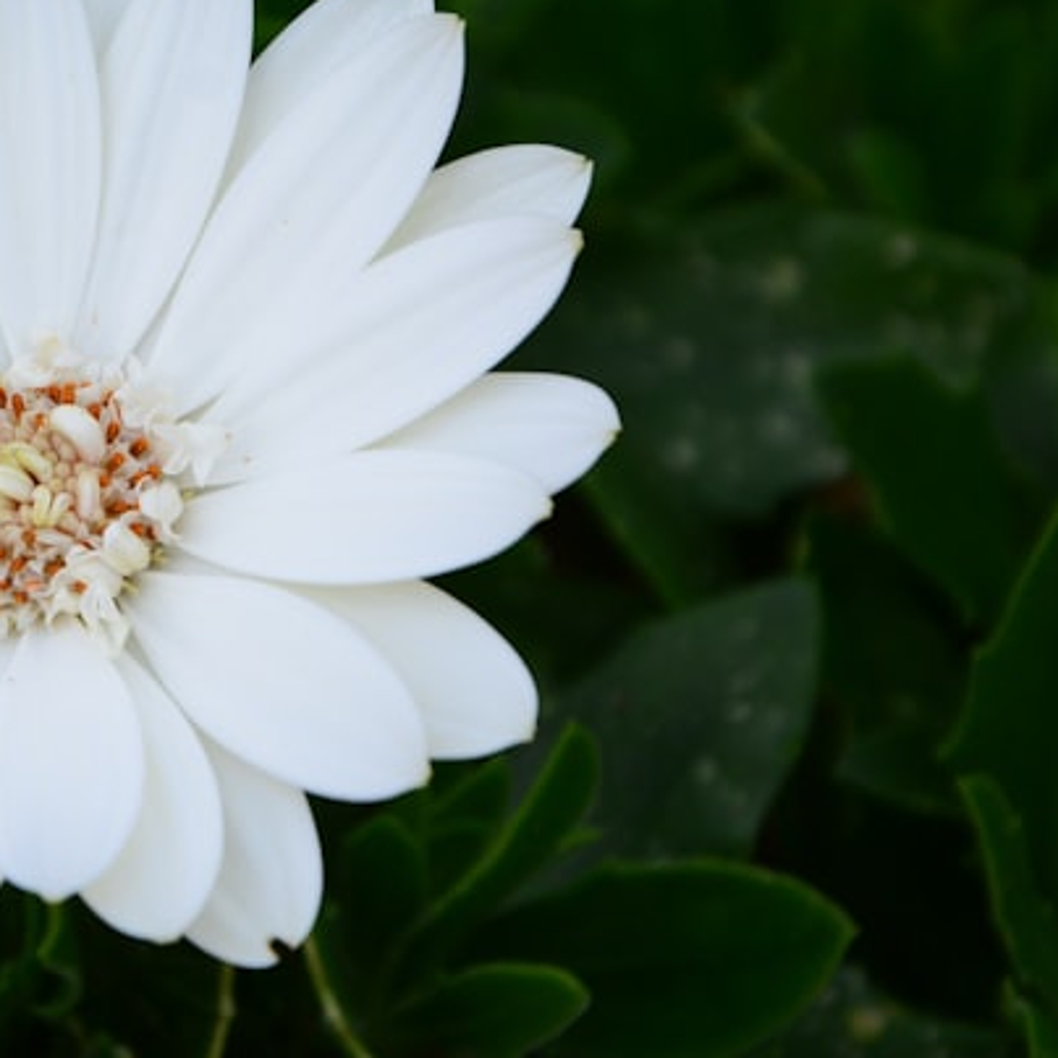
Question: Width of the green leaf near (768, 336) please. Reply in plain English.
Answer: In reality, the green leaf near (768, 336) is 1.9 centimeters wide.

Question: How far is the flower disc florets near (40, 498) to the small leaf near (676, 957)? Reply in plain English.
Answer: The direct distance between the flower disc florets near (40, 498) and the small leaf near (676, 957) works out to 4.7 centimeters.

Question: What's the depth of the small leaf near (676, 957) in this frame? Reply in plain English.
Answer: The range from the camera to the small leaf near (676, 957) is 22.4 centimeters.

